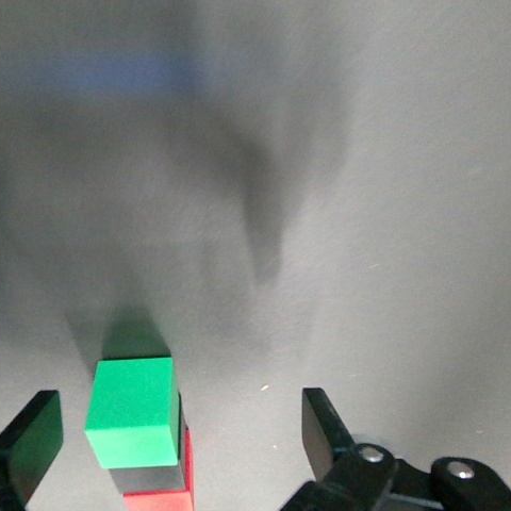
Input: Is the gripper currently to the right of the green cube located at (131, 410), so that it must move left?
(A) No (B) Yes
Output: (B)
